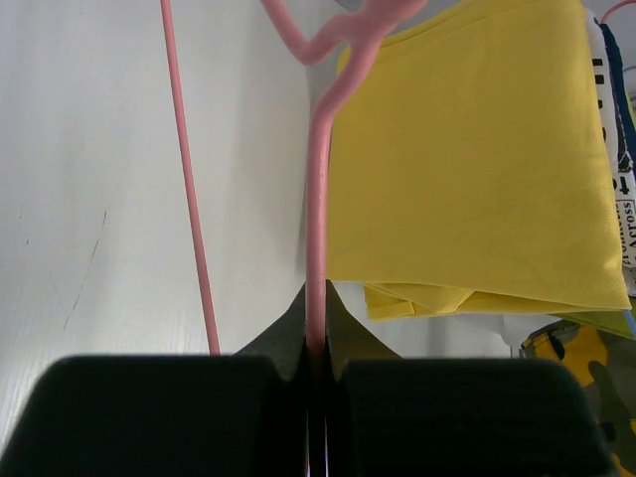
Depth of the spot at pixel (340, 247) from the viewer?
A: 1.183 m
B: 0.400 m
C: 0.688 m
D: 0.233 m
=> B
Pick the nearer of the spot at pixel (406, 350) and the spot at pixel (238, 83).
A: the spot at pixel (406, 350)
B: the spot at pixel (238, 83)
=> B
Of the spot at pixel (343, 267) and the spot at pixel (545, 273), which has the smaller depth?
A: the spot at pixel (343, 267)
B: the spot at pixel (545, 273)
=> B
How far does the camera sit from the spot at pixel (11, 196)?
A: 0.612 m
B: 0.280 m
=> B
Less than 0.6 m from the camera: is that where the spot at pixel (1, 193) is?
A: No
B: Yes
=> B
